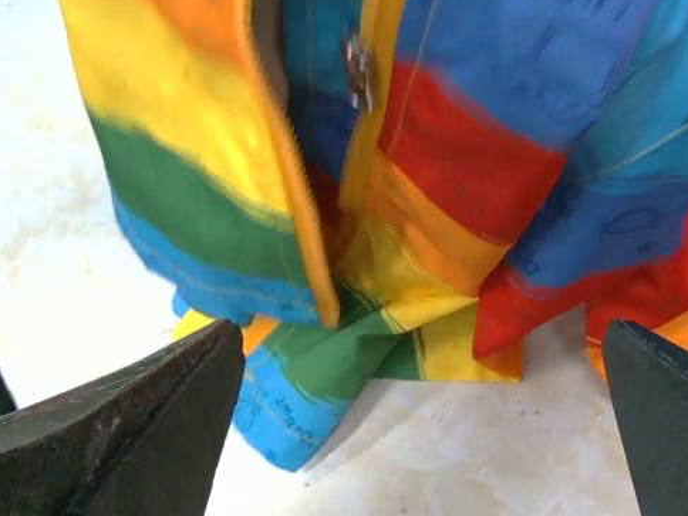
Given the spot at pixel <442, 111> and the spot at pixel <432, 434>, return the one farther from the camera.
spot at pixel <432, 434>

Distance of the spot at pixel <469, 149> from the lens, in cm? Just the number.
16.8

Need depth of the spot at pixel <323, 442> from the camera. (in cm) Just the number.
30.6

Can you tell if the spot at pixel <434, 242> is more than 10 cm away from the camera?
Yes

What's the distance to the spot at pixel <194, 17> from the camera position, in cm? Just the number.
17.7

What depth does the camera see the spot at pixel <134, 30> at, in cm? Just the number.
19.8

